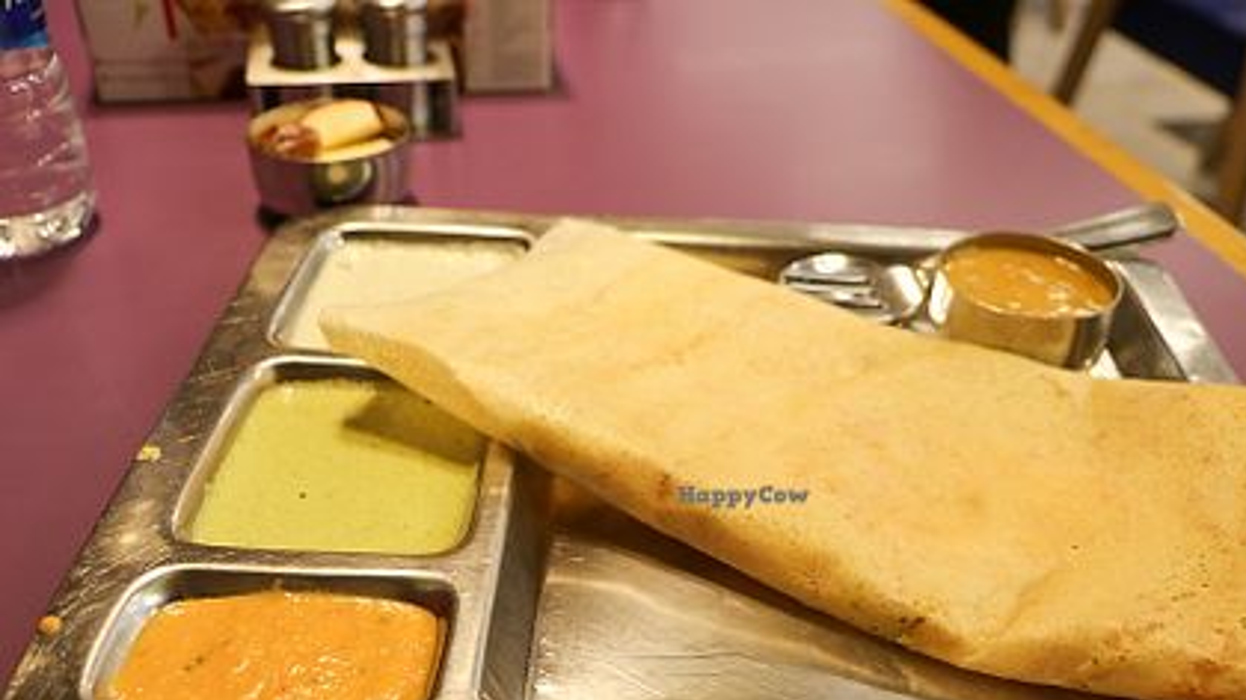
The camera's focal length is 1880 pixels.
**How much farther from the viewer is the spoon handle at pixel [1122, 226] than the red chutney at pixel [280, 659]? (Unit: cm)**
22 cm

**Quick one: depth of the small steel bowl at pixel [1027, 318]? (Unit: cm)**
66 cm

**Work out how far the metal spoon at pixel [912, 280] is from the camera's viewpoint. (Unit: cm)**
74 cm

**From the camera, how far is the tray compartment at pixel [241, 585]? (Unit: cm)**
56 cm

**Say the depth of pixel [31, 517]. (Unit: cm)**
59 cm

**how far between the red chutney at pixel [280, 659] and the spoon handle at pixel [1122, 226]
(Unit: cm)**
39 cm

